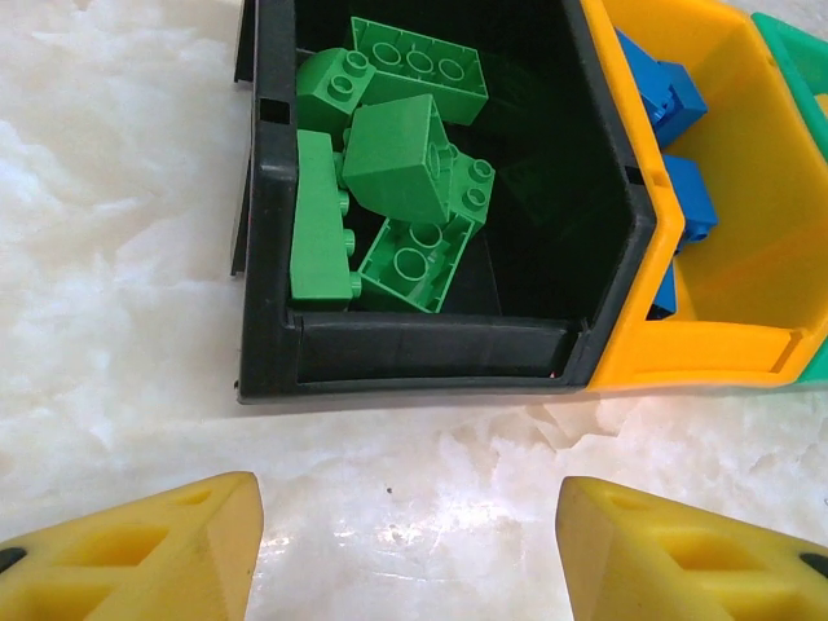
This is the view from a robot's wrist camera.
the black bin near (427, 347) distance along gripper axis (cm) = 6.5
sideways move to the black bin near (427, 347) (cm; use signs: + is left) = -0.5
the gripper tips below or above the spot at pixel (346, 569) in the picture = above
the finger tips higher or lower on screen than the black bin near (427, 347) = lower
